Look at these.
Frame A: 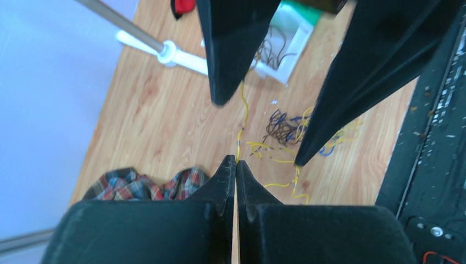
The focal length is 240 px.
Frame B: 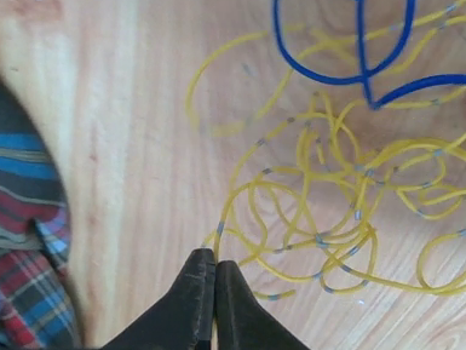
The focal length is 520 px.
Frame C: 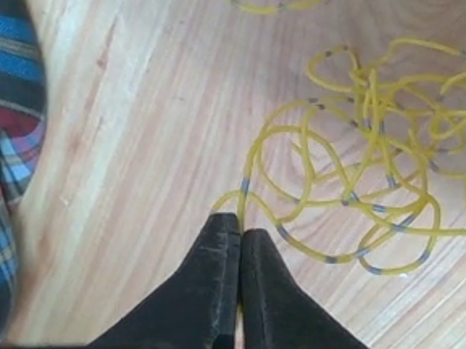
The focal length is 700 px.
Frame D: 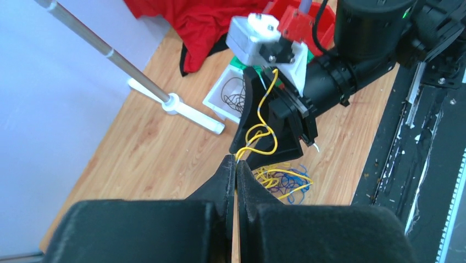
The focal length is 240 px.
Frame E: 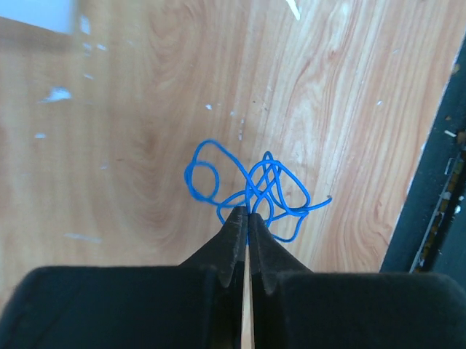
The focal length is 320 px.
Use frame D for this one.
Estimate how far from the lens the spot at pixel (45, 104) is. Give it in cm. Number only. 57
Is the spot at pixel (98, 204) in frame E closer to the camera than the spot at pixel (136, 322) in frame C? no
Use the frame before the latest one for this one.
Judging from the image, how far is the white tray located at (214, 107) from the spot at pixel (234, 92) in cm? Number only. 11
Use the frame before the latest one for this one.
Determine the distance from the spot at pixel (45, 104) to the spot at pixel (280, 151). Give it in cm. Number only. 60
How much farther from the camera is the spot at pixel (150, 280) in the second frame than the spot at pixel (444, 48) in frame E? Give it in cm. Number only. 8
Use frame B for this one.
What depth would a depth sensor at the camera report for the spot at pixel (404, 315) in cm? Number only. 21
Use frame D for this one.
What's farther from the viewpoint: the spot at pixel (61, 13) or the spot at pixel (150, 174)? spot at pixel (150, 174)
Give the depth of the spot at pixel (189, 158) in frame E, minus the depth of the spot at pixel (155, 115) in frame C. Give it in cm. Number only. -5
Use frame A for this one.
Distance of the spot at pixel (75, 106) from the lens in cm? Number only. 61
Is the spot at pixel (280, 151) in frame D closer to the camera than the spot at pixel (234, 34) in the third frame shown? no
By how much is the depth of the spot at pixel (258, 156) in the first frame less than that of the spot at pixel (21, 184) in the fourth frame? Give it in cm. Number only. 10
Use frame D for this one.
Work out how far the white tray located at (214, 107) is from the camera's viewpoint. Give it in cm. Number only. 56
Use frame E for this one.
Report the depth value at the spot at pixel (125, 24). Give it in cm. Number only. 17
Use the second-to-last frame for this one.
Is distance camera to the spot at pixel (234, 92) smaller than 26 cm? no
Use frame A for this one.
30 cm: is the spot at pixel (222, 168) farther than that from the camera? no
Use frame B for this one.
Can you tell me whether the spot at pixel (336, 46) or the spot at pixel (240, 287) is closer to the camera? spot at pixel (240, 287)
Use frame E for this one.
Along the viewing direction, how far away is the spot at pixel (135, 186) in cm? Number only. 20
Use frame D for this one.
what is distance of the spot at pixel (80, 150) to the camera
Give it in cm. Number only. 68
